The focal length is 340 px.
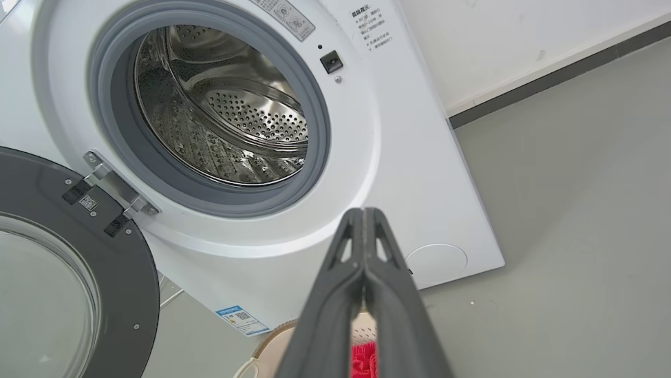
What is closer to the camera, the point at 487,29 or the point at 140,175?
the point at 140,175

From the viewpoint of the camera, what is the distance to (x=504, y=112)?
101.1cm

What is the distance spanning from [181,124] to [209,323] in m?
0.58

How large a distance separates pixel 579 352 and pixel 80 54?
0.81m

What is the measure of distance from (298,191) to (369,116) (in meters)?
0.17

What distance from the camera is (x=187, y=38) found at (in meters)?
0.81

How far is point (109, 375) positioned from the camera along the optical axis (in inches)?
20.20

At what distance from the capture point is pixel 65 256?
49.0 centimetres

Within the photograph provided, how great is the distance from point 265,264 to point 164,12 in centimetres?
43.0

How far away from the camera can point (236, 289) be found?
708 mm

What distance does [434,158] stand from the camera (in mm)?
477

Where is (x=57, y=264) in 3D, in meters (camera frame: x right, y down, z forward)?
(-0.388, 0.106, 0.483)

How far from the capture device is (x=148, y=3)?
0.42 meters

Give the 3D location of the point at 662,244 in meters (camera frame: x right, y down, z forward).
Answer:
(0.535, 0.090, 0.506)

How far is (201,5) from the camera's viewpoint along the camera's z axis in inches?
16.16

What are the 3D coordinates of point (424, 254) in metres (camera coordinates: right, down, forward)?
(0.158, 0.117, 0.597)

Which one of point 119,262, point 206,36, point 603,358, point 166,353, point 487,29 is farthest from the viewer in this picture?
point 166,353

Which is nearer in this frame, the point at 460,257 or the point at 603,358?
the point at 603,358

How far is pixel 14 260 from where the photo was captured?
0.45 meters

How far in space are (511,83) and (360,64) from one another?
0.73 m

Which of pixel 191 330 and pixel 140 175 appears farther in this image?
pixel 191 330

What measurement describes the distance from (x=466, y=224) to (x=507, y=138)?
489mm

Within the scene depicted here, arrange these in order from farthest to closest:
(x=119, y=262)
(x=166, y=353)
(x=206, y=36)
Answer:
1. (x=166, y=353)
2. (x=206, y=36)
3. (x=119, y=262)
